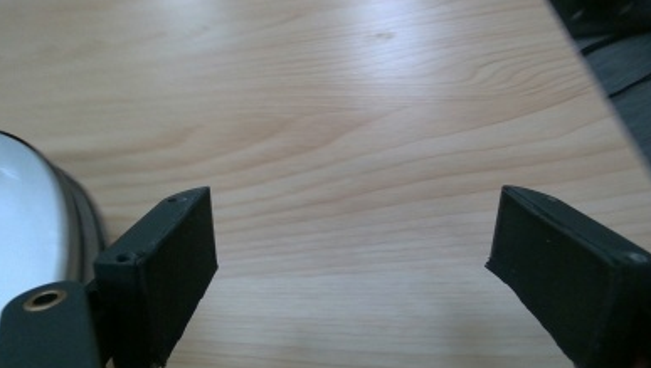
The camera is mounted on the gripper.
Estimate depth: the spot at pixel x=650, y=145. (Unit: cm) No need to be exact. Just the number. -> 90
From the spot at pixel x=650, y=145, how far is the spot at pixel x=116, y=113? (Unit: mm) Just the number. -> 1159
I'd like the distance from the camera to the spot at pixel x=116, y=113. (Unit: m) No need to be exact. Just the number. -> 0.21
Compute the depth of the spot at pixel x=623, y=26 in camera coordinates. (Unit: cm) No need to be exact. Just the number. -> 113
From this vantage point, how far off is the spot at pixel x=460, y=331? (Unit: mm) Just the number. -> 124
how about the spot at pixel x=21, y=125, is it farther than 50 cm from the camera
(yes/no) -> No
